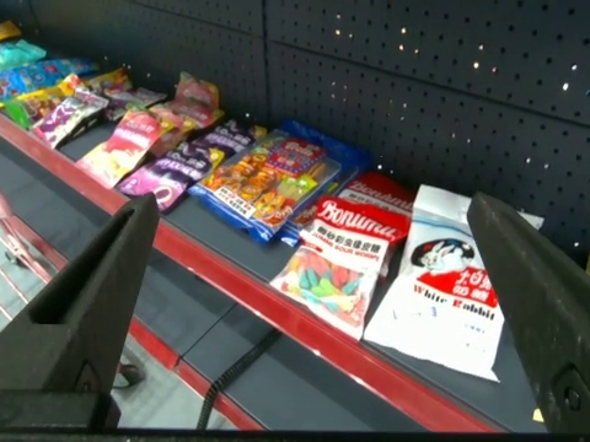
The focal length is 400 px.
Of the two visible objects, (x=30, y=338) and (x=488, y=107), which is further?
(x=488, y=107)

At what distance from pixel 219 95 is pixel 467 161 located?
485 millimetres

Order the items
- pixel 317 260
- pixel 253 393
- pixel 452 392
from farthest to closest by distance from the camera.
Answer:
pixel 253 393
pixel 317 260
pixel 452 392

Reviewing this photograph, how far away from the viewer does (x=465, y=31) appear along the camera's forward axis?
487mm

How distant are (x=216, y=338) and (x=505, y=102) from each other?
70.8 cm

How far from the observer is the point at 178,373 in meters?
0.88

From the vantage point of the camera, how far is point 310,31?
603 mm

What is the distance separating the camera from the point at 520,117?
0.51 metres

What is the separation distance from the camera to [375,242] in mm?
501

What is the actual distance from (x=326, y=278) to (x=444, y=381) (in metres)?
0.17

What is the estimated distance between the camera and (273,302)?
19.74 inches

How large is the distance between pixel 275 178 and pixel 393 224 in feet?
0.63

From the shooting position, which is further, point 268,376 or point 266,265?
point 268,376

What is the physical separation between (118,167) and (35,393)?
0.67 meters

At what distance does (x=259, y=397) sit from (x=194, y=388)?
149 mm

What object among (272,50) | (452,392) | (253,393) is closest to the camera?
(452,392)

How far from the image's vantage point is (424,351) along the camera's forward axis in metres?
0.44

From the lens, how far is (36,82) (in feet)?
2.88

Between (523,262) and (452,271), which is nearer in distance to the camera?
(523,262)

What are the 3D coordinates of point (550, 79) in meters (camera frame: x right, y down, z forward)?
(0.289, -0.161, 0.467)

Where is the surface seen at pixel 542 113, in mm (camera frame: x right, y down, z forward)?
(296, -128, 492)

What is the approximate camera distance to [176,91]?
0.87m

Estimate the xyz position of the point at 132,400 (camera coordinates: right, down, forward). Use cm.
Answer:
(-37.2, 41.3, 91.0)
